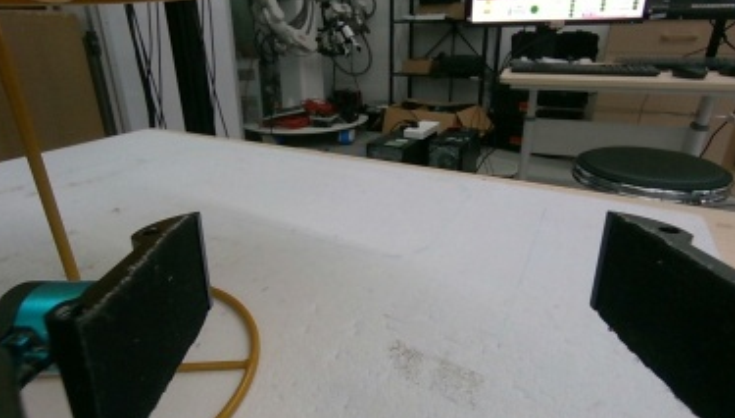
[INFO] range offset pixel x=528, y=24 behind pixel x=83, y=230 (m): 1.2
[INFO] range offset pixel x=347, y=134 behind pixel x=198, y=81 (m): 1.7
[INFO] range offset pixel x=441, y=8 behind pixel x=300, y=385 (m): 2.8
[INFO] distance camera to pixel x=118, y=97 (m): 1.7
[INFO] line length pixel x=441, y=8 to pixel x=83, y=230 (m): 3.1
[INFO] distance pixel x=347, y=134 to pixel x=198, y=81 (m): 1.7
